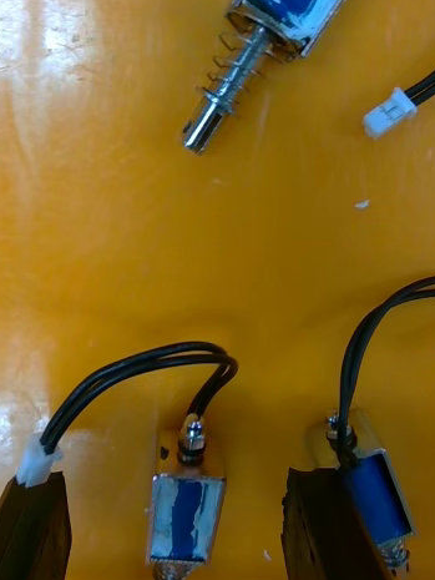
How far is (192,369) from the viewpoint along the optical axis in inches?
4.44

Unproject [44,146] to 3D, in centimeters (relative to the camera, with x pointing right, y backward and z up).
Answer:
(-3.3, -9.0, 2.7)

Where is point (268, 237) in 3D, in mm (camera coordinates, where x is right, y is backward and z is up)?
(11, -103, 11)

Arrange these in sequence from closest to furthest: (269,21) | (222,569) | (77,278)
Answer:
(269,21), (77,278), (222,569)

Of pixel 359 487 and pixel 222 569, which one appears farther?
pixel 222 569

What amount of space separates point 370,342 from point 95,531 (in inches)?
3.32

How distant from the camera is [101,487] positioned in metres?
0.123

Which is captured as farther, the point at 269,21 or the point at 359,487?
the point at 359,487

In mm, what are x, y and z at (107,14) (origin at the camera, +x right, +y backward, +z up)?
(-20, -83, 49)

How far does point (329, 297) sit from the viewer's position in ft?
0.361

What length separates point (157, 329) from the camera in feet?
0.353

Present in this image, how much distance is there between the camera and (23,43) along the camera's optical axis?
0.083 m

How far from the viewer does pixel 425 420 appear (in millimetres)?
127

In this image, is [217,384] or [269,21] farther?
[217,384]

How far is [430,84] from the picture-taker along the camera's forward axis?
0.301 ft

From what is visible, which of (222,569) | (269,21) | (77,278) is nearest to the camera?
(269,21)

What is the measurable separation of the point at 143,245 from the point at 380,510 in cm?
8.0

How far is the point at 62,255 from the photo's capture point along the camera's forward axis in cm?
9.8

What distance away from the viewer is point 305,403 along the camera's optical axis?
12.0cm

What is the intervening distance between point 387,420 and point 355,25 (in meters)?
0.090

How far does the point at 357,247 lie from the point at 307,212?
0.014m

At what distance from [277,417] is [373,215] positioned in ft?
0.171
